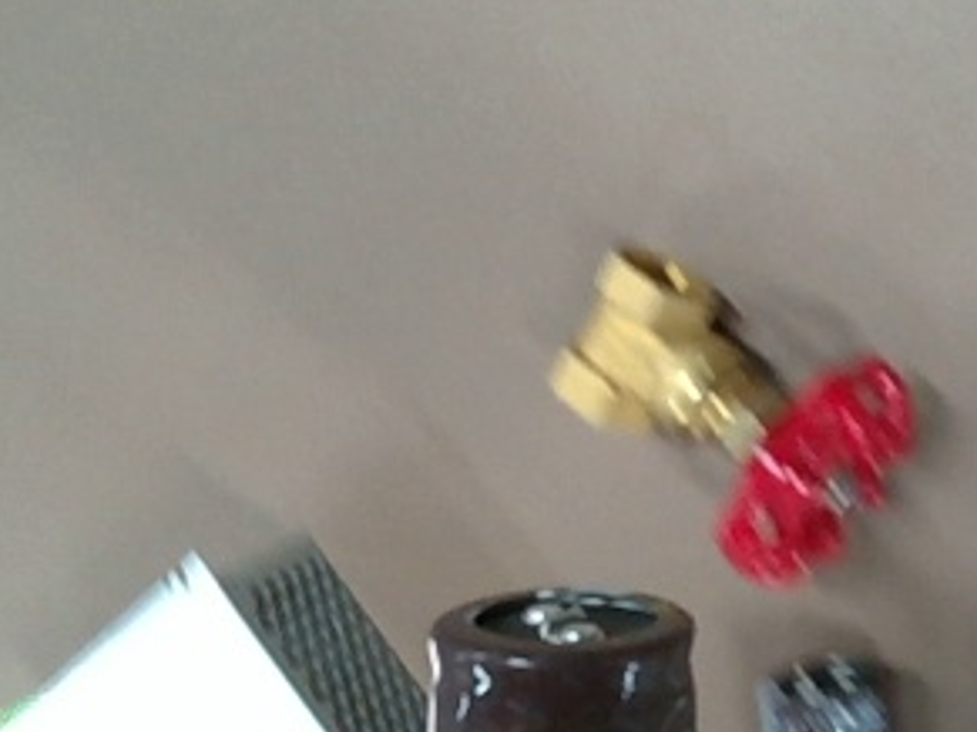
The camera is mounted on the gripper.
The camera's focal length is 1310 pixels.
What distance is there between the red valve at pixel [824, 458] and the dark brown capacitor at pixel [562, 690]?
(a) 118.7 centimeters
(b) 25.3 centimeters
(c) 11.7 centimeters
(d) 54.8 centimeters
c
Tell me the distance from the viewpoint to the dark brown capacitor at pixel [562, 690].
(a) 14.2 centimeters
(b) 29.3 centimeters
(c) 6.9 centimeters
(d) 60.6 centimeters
a
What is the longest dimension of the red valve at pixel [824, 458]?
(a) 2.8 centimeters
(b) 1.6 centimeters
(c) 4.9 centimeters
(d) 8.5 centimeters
c
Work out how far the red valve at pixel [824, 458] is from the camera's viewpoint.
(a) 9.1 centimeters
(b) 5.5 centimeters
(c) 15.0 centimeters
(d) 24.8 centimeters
d
